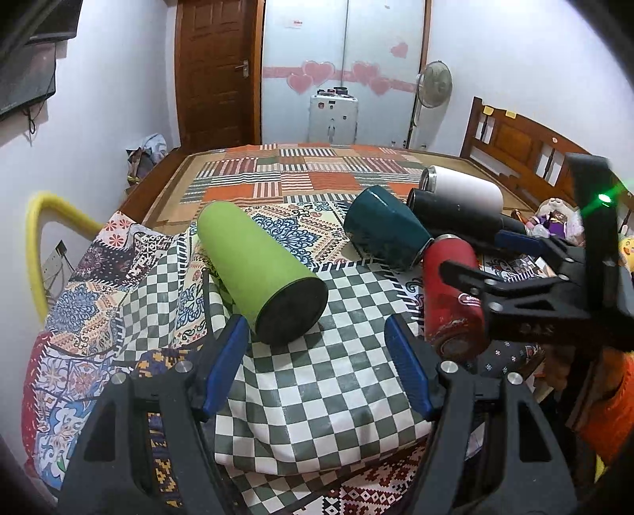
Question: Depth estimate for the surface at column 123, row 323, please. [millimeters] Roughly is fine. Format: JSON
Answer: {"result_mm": 220}

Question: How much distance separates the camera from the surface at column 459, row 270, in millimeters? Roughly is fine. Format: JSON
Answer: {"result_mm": 146}

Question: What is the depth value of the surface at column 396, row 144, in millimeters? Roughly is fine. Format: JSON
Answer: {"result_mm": 2173}

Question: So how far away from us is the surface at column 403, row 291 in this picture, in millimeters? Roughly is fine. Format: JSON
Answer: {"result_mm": 238}

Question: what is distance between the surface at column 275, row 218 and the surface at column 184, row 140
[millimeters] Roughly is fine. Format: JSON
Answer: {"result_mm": 2686}

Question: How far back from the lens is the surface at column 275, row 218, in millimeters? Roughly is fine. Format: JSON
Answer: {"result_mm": 339}

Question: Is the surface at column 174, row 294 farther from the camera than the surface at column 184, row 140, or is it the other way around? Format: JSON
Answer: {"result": "surface at column 184, row 140"}

